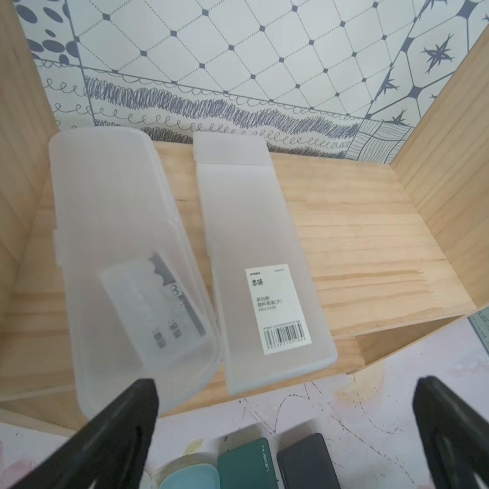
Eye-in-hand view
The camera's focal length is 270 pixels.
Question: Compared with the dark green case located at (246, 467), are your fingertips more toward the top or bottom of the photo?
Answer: The fingertips are closer to the top edge than the dark green case located at (246, 467).

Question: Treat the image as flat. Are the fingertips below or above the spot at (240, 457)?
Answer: In the image, the fingertips are above the spot at (240, 457).

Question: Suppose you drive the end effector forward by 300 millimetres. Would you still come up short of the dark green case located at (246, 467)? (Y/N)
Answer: N

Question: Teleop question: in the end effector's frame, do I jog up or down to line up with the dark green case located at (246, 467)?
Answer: Move down.

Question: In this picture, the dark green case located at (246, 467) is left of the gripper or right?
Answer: Hmm, left.

